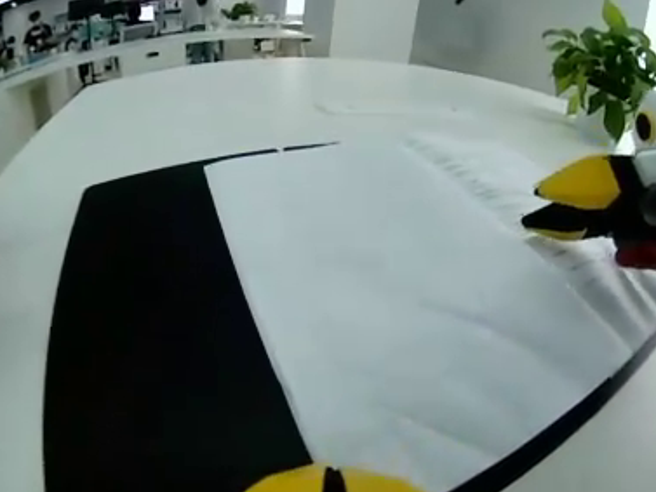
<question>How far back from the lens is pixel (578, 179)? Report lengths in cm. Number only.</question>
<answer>16.6</answer>
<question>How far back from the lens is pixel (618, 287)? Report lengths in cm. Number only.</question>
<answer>20.4</answer>
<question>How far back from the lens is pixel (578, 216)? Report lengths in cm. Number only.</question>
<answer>19.8</answer>
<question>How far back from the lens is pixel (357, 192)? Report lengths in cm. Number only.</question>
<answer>27.3</answer>
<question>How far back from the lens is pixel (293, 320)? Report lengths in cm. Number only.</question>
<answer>16.9</answer>
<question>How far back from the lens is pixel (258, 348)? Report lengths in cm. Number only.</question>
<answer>15.6</answer>
